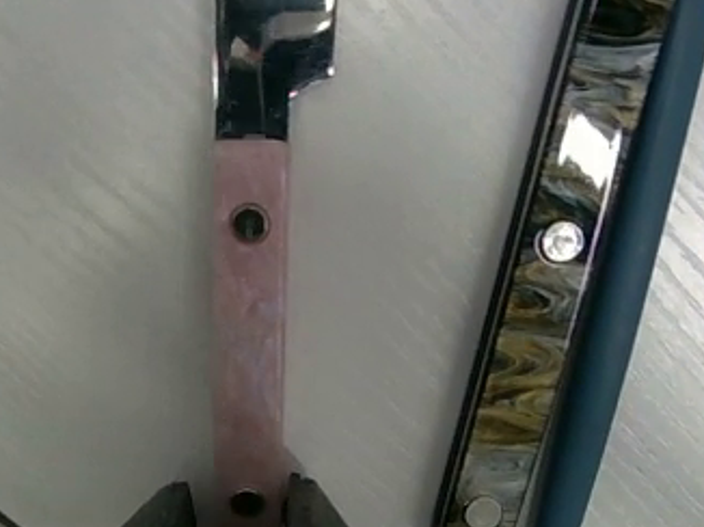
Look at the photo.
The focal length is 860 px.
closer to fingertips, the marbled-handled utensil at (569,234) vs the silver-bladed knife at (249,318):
The silver-bladed knife
